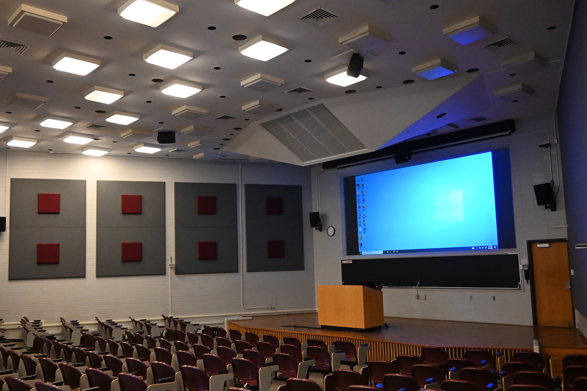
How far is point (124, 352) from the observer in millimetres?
7501

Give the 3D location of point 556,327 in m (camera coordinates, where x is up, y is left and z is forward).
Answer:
(-2.83, -5.61, 10.62)

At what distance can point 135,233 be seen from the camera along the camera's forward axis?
13900 millimetres

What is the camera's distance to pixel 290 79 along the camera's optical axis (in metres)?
8.54

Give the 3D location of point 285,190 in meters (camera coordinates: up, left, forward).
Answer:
(0.14, 0.25, 15.56)

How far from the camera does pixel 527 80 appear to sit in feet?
29.1

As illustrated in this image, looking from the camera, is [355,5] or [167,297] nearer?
[355,5]

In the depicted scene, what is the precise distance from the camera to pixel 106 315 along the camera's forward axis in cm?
1323

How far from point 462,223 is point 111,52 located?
8.68 metres

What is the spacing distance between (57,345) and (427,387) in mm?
5544

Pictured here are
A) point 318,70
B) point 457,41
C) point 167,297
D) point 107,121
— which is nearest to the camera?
point 457,41

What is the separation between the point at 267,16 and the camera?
6343 mm

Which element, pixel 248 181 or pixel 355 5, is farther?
pixel 248 181

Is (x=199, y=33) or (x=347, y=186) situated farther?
(x=347, y=186)

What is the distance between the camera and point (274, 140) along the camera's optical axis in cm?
1133

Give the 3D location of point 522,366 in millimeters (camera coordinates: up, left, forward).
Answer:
(-1913, -2563, 5551)

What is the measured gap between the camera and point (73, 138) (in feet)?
38.5

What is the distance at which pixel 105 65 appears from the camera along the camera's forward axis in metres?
7.73

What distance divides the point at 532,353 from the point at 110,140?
10.2m

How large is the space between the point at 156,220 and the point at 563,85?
10.5m

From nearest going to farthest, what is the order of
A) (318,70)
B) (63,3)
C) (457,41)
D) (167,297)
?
1. (63,3)
2. (457,41)
3. (318,70)
4. (167,297)

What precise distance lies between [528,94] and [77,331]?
989 centimetres

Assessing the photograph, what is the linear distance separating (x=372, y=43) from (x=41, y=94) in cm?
594
